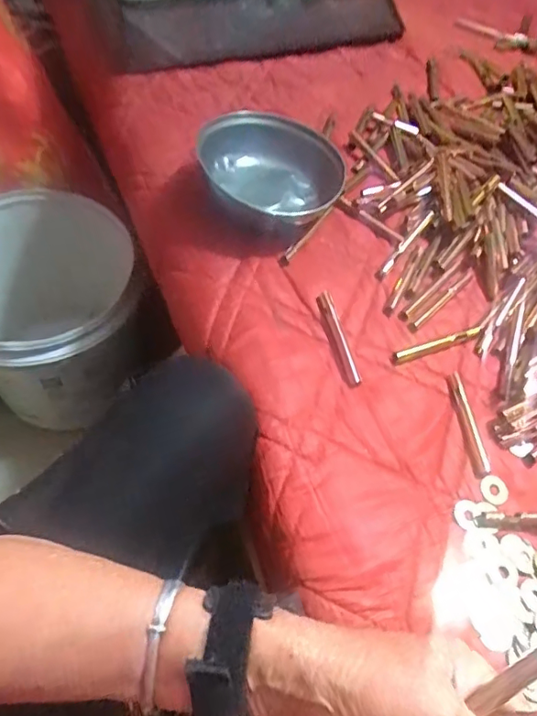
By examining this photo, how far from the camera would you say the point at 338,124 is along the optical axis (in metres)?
0.602

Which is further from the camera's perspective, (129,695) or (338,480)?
(338,480)

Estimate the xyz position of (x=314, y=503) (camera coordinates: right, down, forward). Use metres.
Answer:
(0.033, 0.103, 0.380)

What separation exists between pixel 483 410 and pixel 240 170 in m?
0.324

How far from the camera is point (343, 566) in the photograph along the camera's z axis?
36.0cm

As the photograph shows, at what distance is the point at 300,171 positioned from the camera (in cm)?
53.9

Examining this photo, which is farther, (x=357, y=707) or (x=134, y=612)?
(x=134, y=612)

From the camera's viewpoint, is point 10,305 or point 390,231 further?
point 10,305

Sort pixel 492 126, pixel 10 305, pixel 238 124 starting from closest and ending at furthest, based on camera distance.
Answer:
pixel 238 124
pixel 492 126
pixel 10 305

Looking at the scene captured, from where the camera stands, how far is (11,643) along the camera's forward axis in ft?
0.840

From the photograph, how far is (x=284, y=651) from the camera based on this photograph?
24.9 cm

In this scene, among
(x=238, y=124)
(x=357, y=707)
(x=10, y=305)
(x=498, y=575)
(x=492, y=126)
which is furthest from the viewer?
(x=10, y=305)

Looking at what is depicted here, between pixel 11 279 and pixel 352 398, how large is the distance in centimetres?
69.1

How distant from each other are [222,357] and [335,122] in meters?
0.332

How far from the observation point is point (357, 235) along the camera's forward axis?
1.715 ft

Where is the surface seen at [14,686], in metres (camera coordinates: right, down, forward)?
(-0.125, 0.162, 0.263)

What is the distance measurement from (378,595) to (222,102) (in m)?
0.541

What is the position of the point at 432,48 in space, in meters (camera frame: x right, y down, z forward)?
(0.231, -0.439, 0.757)

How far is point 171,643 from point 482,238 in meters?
0.437

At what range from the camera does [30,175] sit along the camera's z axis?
82.7 centimetres

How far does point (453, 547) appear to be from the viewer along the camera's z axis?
381 millimetres

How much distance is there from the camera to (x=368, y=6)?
62.3 cm

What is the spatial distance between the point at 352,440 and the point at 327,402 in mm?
36
